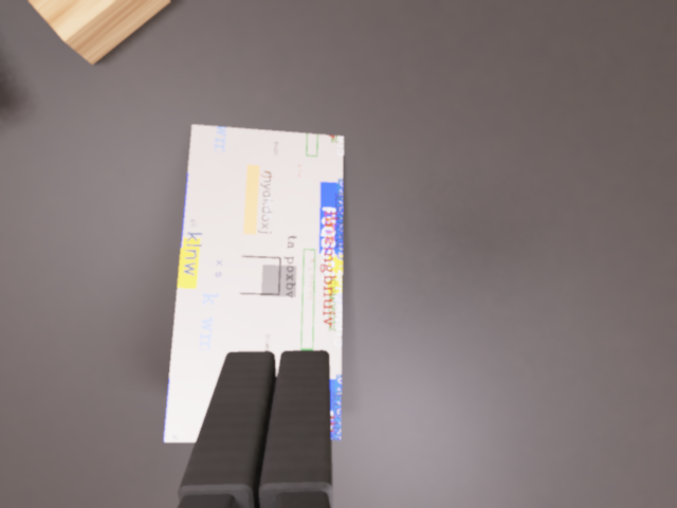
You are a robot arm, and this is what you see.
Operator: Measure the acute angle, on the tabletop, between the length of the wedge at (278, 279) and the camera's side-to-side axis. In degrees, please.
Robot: 87
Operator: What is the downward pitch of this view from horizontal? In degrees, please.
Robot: 81
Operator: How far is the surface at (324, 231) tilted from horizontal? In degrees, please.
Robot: 17
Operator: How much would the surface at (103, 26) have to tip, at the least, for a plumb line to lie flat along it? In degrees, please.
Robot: 0
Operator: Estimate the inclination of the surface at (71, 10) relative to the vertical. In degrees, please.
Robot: 90
